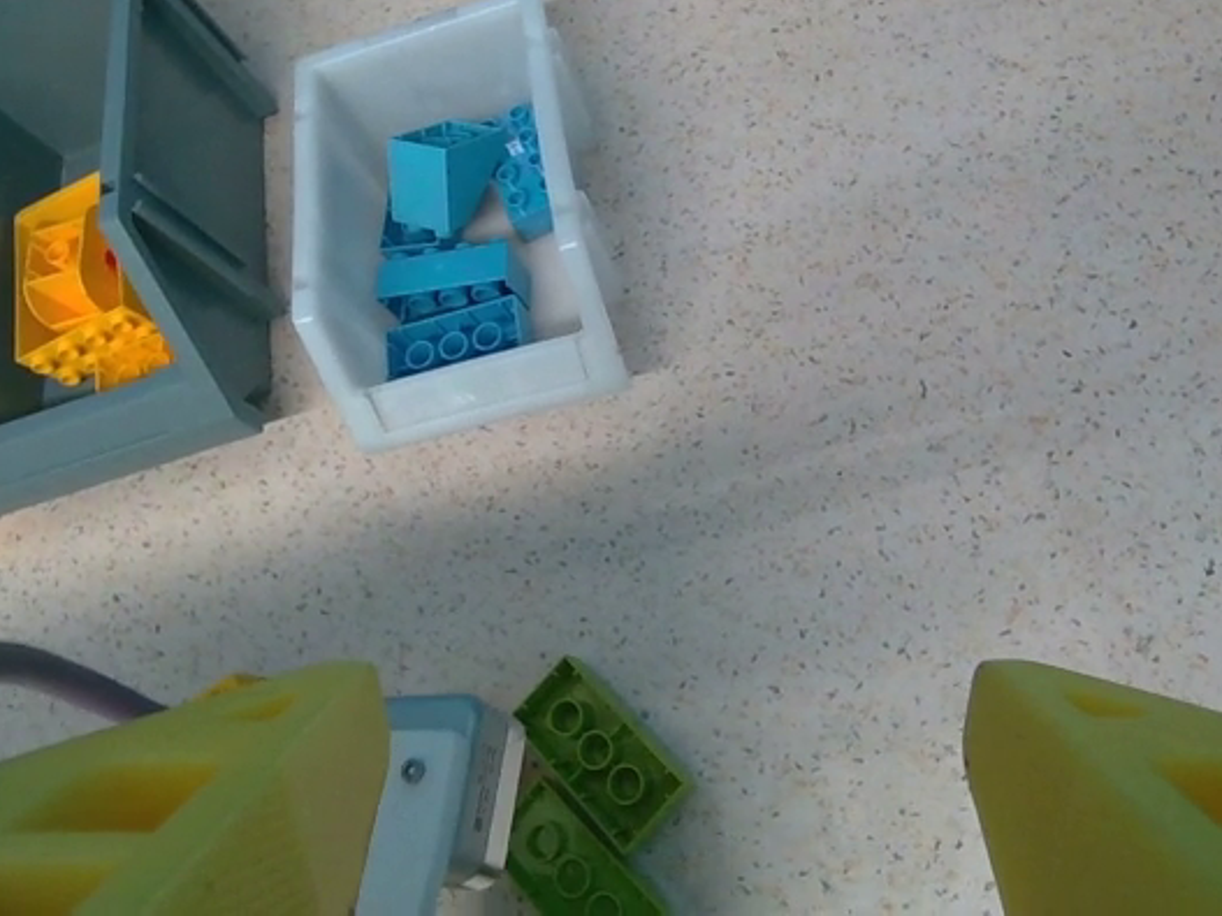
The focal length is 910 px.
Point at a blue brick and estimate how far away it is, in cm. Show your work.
Position in the image: (483, 330)
Opposite edges: (388, 354), (529, 316)
Span in the image = sqrt((529 - 388)^2 + (354 - 316)^2) = 146 px
Actual span: about 6.7 cm
Depth = focal length * actual span / span in the image = 910 * 6.7 / 146 = 41.8 cm
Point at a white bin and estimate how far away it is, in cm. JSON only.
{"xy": [478, 59], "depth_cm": 42.1}
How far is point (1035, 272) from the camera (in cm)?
37.9
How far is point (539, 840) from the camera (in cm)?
32.4
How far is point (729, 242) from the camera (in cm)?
41.8
